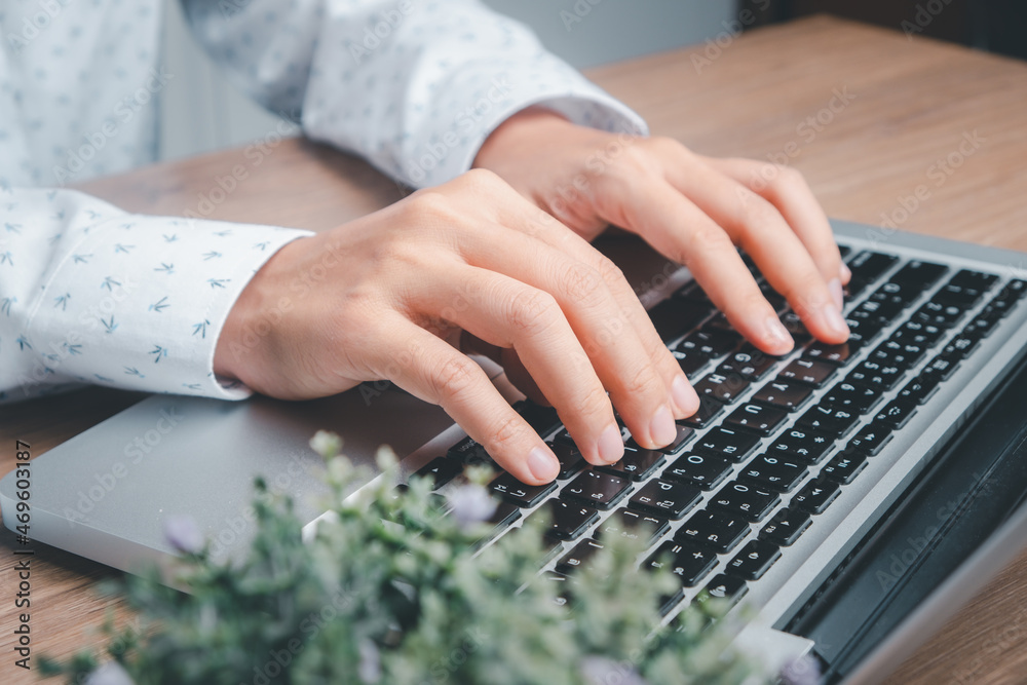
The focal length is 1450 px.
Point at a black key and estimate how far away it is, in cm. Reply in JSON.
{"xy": [666, 498], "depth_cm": 31.7}
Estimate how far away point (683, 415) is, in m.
0.35
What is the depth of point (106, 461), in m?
0.34
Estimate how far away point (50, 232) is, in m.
0.40
